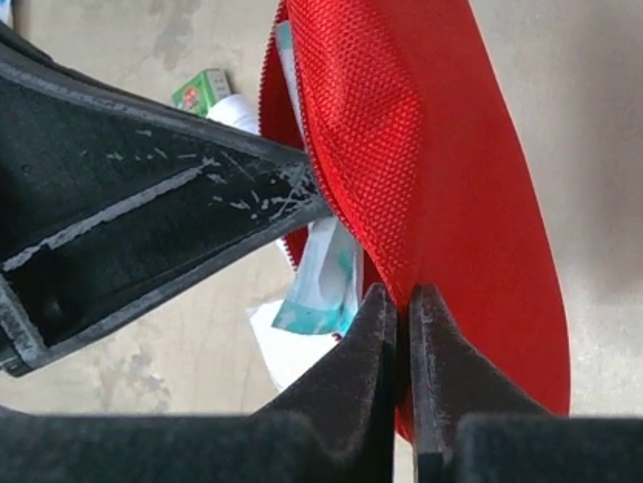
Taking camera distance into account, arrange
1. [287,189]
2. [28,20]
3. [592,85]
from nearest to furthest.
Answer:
[287,189], [592,85], [28,20]

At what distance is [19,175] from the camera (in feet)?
0.523

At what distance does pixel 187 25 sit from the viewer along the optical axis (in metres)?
0.437

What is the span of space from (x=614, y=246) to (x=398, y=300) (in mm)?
204

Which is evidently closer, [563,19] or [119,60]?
[563,19]

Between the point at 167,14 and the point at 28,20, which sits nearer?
the point at 167,14

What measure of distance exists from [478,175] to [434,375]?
8.6 cm

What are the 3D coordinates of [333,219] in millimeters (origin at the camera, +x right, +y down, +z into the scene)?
(4, -6, 177)

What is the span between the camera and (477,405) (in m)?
0.081

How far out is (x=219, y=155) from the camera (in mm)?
166

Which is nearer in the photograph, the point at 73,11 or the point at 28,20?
the point at 73,11

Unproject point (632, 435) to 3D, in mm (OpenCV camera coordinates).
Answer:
(16, 10, 33)

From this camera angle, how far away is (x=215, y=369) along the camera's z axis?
0.474m

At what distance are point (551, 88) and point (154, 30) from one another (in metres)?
0.275

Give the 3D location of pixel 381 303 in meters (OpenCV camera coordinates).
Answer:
(0.012, 0.012, 0.129)

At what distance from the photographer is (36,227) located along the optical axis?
16.2 centimetres

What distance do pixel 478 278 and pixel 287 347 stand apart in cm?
26.4

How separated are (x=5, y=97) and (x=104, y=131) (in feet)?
0.069

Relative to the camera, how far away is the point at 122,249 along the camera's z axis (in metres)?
0.167

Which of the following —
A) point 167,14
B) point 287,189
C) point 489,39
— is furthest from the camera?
point 167,14

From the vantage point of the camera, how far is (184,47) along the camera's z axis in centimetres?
44.3

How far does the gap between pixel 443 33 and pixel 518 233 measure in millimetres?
62

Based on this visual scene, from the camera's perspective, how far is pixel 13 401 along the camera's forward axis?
2.132ft
